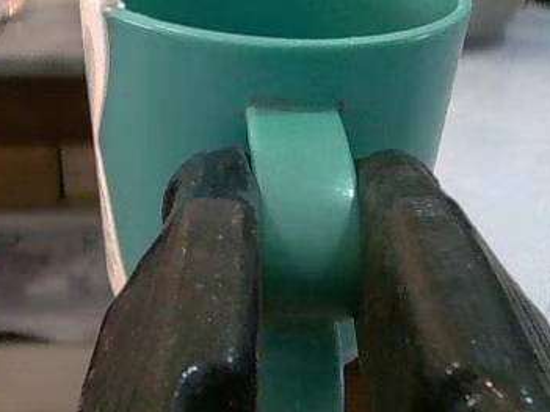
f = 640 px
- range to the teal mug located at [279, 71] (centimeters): 9.5
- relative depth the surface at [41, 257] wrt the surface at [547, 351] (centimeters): 96.7
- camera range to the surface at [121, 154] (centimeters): 12.1
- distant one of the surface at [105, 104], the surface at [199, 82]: surface at [105, 104]
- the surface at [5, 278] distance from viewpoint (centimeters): 98.9
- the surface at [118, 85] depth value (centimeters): 11.1
